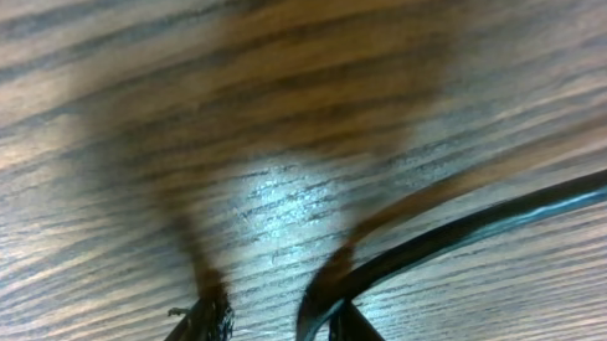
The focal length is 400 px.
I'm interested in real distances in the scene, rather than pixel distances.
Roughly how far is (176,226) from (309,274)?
0.031 meters

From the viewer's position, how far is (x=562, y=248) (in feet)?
0.281

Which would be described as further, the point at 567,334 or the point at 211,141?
the point at 567,334

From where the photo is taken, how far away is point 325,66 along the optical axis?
62mm

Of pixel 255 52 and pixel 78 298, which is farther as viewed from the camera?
pixel 78 298

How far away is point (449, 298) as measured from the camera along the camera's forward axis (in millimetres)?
95

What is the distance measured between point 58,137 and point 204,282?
4.4 centimetres

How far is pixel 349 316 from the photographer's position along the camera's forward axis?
3.25 inches

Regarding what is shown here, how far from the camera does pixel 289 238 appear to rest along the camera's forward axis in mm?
83

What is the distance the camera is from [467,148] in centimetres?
7.1

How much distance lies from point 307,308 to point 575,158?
0.206 ft

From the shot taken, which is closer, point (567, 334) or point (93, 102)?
point (93, 102)

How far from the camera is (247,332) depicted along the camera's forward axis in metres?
0.102

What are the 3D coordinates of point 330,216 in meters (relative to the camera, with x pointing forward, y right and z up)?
(0.080, 0.005, -0.009)

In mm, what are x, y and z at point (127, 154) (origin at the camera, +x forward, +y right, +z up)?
(71, -32, 3)

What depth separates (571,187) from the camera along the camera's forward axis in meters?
0.076

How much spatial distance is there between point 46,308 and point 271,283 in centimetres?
5.7

